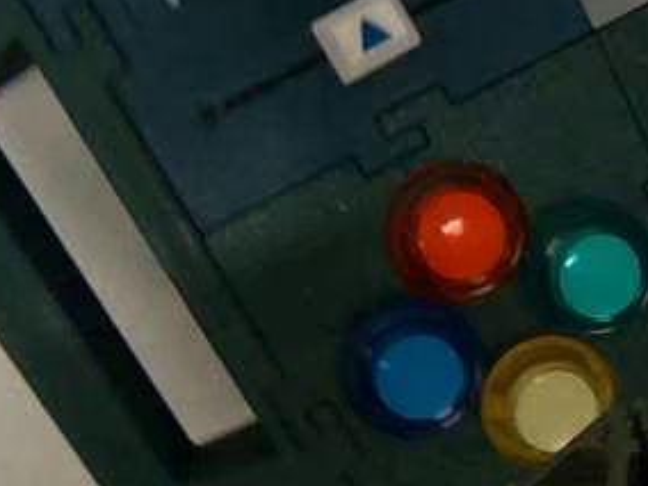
Q1. From where this photo was taken, how far away is the point at (544, 379)? Measure in centimetres.
A1. It's 22.4 centimeters away.

Q2. How far is the point at (83, 252) from me, looking through this camera? Measure in centimetres.
A2. That's 30.0 centimeters.

Q3. what is distance of the point at (74, 7) to the camera
Measure in centimetres.
A3. Roughly 22.0 centimeters from the viewpoint.

Q4. Can you tell how far the point at (215, 131) is from the camera? Measure in centimetres.
A4. It's roughly 22.3 centimeters from the lens.

Q5. Would you say the point at (211, 281) or the point at (3, 434) is farther from the camera?
A5. The point at (3, 434), it's more distant.

Q6. From the point at (74, 7), how far is the point at (49, 300)? Measure in centimetres.
A6. The distance is about 6.1 centimeters.

Q7. Estimate how far from the lens the point at (49, 300) is. Measure in centimetres.
A7. The point at (49, 300) sits about 22.7 centimeters away.

